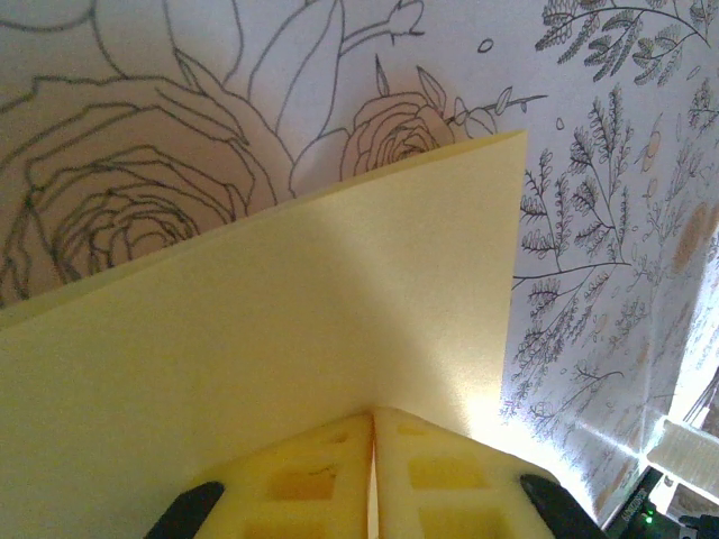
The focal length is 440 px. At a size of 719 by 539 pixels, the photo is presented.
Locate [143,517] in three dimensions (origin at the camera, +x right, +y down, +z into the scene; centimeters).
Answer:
(-3.2, 3.6, 6.3)

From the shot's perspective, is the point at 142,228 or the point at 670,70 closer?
the point at 142,228

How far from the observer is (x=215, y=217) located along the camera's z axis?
0.185 feet

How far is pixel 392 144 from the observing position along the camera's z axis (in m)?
0.07

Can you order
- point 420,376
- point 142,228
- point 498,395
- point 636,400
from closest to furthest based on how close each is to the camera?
point 142,228 → point 420,376 → point 498,395 → point 636,400

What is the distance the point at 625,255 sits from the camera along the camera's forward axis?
16.7cm

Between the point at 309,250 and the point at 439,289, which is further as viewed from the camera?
the point at 439,289

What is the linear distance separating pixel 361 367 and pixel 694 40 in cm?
15.5

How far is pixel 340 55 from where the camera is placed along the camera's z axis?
60 mm

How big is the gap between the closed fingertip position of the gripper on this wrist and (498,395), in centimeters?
5.0

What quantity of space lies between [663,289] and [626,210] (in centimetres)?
10.0

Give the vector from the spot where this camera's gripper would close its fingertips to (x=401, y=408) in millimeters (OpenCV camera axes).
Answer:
(7, -4, 3)

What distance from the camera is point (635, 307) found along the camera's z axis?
0.20 metres

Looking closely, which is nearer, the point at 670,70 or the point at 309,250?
the point at 309,250

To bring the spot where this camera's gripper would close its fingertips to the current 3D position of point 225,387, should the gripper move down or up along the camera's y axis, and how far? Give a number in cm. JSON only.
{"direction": "up", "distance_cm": 1.7}

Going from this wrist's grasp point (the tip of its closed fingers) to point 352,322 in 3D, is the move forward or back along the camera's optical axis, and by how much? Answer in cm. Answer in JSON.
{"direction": "back", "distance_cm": 1.7}

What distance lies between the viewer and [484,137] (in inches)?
3.41

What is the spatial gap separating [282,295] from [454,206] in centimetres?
3.8

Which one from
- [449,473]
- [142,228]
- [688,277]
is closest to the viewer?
[142,228]

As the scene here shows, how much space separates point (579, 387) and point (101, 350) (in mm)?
184

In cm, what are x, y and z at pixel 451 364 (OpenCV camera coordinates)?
(2.1, 2.2, 10.3)

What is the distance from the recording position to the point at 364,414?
8.7 cm

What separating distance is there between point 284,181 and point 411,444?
48mm

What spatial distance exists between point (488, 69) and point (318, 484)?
0.08 metres

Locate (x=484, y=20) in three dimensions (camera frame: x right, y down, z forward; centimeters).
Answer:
(2.1, -4.4, 7.6)

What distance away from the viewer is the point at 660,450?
363 millimetres

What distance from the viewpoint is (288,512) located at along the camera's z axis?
2.31 inches
